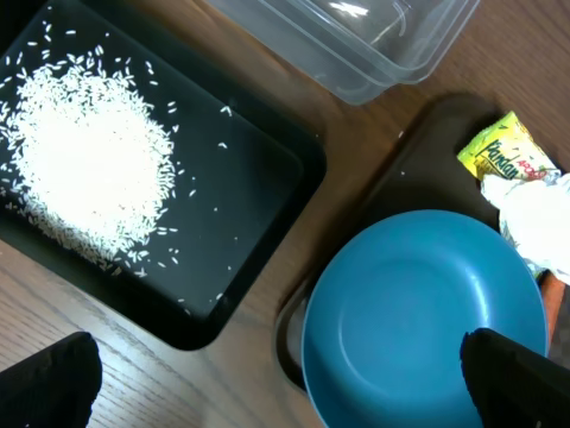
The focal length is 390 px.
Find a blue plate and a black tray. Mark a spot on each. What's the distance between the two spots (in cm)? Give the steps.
Blue plate: at (426, 279), depth ~ 34.0 cm
Black tray: at (253, 180), depth ~ 32.5 cm
Difference across the image ~ 17.5 cm
Depth difference = 34.0 - 32.5 = 1.5 cm
Straight-line distance = sqrt(difference across the image**2 + depth difference**2) = sqrt(17.5**2 + 1.5**2) = 17.6 cm
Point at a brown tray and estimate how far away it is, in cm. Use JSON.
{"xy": [424, 182], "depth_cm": 34.6}
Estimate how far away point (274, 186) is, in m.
0.327
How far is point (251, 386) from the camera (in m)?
0.323
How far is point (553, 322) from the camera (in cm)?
34.2
